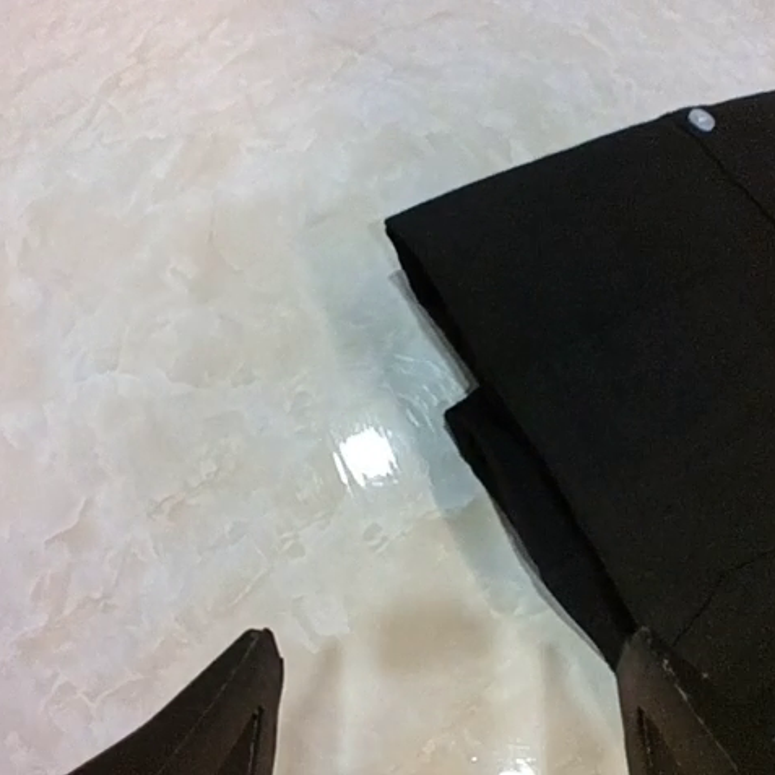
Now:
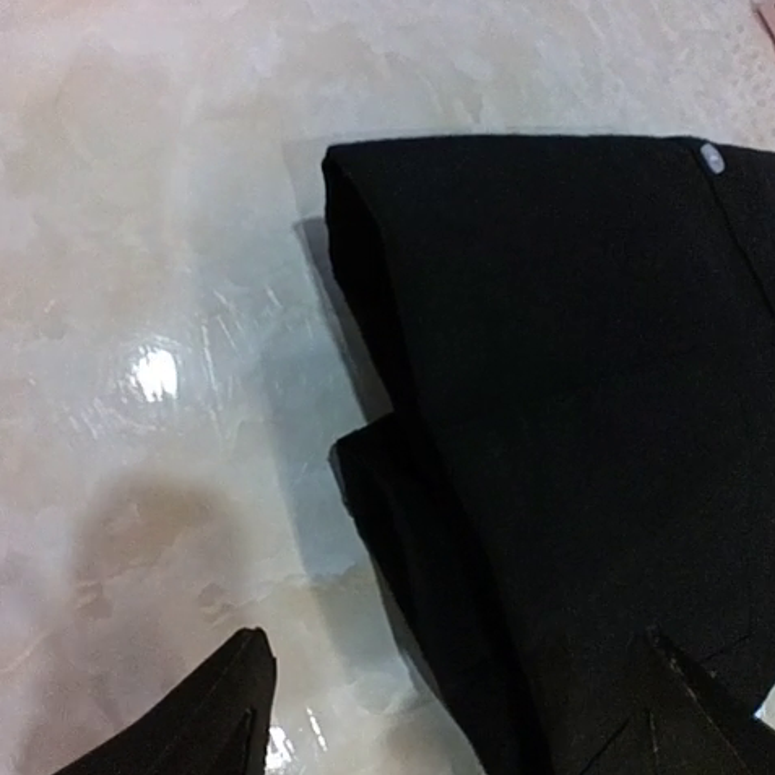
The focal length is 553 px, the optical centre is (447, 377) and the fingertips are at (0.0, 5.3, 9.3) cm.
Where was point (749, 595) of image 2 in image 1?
out of view
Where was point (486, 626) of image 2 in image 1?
[570, 523]
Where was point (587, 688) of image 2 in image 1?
[657, 566]
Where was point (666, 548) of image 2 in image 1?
[709, 443]
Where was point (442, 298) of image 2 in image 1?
[475, 294]
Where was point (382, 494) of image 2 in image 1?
[480, 440]
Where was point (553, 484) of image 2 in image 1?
[588, 404]
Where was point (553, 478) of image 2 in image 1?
[588, 399]
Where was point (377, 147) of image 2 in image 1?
[415, 211]
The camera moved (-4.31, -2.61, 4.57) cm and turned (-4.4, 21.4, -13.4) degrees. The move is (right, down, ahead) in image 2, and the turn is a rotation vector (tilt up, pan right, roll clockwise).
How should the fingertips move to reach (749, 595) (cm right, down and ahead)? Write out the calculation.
In image 1: out of view, so can't triangulate
Depth by eye ≈ 15.1 cm
Right of the camera ≈ 9.8 cm
Down from the camera ≈ 7.0 cm
Offset = (right, down, depth) − fingertips = (9.8, 7.0, 15.1) − (0.0, 5.3, 9.3) = (9.8, 1.7, 5.8) cm
Would closing now pinch that exact spot? no
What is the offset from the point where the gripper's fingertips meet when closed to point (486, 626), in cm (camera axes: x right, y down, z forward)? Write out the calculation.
In image 1: (570, 523)
Lens distortion: large, but it mostly cancels out here
Without the rotation = (570, 523) rotated by (4.4, -21.4, 13.4) degrees = (331, 478)
Disparity in x = 331 − 486 = -155 px
Pixels from centre = 331 − 447 = -116 px
Depth = (focal length × move right − pixels from centre × move ahead) / disparity = (553 × (-4.31) − (-116) × 4.57) / (-155) = (-2383.43 − (-530.12)) / (-155) = -1853.31 / (-155) = 12.0 cm
Right of the camera ≈ 0.9 cm
Down from the camera ≈ 5.7 cm
Offset = (right, down, depth) − fingertips = (0.9, 5.7, 12.0) − (0.0, 5.3, 9.3) = (0.9, 0.4, 2.7) cm
Would closing now pinch that exact spot? no
